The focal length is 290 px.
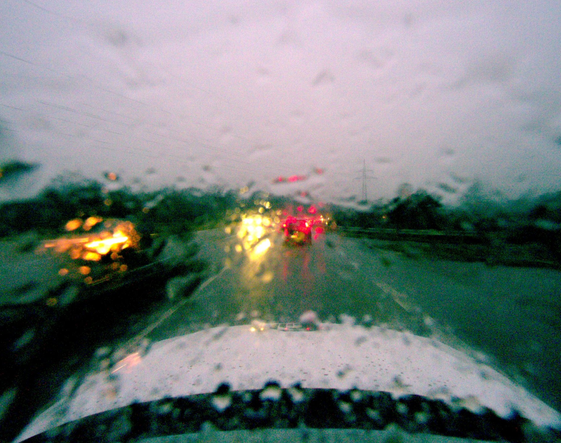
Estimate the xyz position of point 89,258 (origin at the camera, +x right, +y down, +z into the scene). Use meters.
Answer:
(-6.74, 1.29, 10.37)

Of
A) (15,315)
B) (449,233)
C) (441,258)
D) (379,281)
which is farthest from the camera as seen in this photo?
(449,233)

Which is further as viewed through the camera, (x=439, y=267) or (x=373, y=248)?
(x=373, y=248)

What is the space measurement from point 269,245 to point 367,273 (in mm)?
6764

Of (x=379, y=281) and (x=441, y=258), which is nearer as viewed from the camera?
(x=379, y=281)

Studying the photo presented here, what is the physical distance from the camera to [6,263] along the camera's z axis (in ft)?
33.0

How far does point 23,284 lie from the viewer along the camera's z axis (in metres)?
6.85

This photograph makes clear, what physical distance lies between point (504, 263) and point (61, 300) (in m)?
12.3

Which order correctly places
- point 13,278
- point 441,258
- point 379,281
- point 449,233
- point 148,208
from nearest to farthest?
point 379,281, point 13,278, point 441,258, point 449,233, point 148,208

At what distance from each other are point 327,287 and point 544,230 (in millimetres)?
20889

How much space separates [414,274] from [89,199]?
52816 mm

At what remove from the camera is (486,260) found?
33.0 feet

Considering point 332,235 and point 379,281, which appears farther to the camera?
point 332,235

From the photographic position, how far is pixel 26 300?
3.98 m

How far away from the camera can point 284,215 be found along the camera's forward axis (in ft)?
45.4

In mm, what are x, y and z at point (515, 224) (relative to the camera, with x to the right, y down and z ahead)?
(17493, 175, 20682)

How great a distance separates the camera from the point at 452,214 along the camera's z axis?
21382mm

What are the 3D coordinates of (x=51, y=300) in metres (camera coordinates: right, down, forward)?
(-3.31, 1.12, 4.28)

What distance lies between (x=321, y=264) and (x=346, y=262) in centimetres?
113

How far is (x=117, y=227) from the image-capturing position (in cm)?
1062

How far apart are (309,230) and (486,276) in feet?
24.9

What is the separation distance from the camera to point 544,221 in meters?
19.0

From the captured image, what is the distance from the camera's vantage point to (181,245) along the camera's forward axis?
8.44 m
